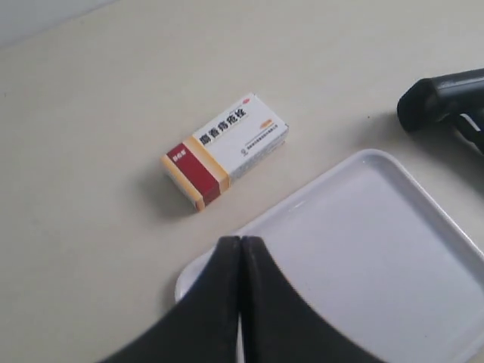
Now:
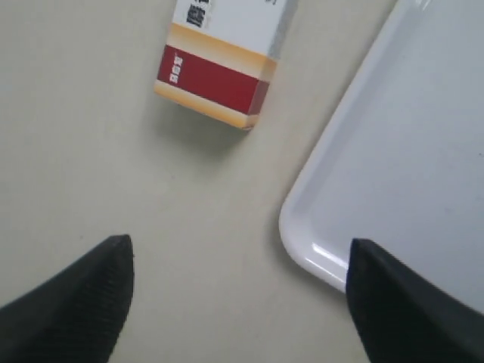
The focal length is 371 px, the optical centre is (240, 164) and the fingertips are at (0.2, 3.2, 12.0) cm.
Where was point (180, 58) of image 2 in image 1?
[184, 151]
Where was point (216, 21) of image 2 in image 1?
[213, 147]
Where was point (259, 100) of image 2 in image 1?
[212, 196]
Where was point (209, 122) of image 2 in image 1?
[173, 196]
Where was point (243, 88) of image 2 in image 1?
[208, 182]
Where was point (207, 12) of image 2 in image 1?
[211, 141]
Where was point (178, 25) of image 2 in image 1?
[194, 138]
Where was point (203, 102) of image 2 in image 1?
[183, 177]
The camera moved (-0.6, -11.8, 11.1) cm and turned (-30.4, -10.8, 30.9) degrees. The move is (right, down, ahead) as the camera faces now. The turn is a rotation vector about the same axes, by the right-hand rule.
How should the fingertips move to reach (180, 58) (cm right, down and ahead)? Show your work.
In image 1: (184, 151)
Lens distortion: small
With the camera's turn undone = (184, 151) rotated by (30.4, 10.8, -30.9) degrees = (193, -41)
Shift in y = -41 - 58 = -99 px
Pixels from centre = -41 - 164 = -205 px
Depth = (focal length · move down - pixels from centre · move ahead) / shift = (371 · (-11.8) - (-205) · 11.1) / (-99) = (-4377.8 - (-2275.5)) / (-99) = -2102.3 / (-99) = 21.2 cm
Right of the camera = (x - centre x) · depth / focal length = (180 - 240) · 21.2 / 371 = -3.4 cm
Down from the camera = (y - centre y) · depth / focal length = (58 - 164) · 21.2 / 371 = -6.1 cm
Offset = (right, down, depth) - fingertips = (-3.4, -6.1, 21.2) - (0.2, 3.2, 12.0) = (-3.6, -9.3, 9.2) cm
Would closing now pinch that exact spot? no
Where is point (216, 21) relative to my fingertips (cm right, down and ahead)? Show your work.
In image 1: (213, 147)
Lens distortion: small
With the camera's turn undone = (213, 147) rotated by (30.4, 10.8, -30.9) degrees = (217, -66)
Shift in y = -66 - 21 = -87 px
Pixels from centre = -66 - 164 = -230 px
Depth = (focal length · move down - pixels from centre · move ahead) / shift = (371 · (-11.8) - (-230) · 11.1) / (-87) = (-4377.8 - (-2553)) / (-87) = -1824.8 / (-87) = 21.0 cm
Right of the camera = (x - centre x) · depth / focal length = (216 - 240) · 21.0 / 371 = -1.4 cm
Down from the camera = (y - centre y) · depth / focal length = (21 - 164) · 21.0 / 371 = -8.1 cm
Offset = (right, down, depth) - fingertips = (-1.4, -8.1, 21.0) - (0.2, 3.2, 12.0) = (-1.6, -11.3, 9.0) cm
Would closing now pinch that exact spot? no
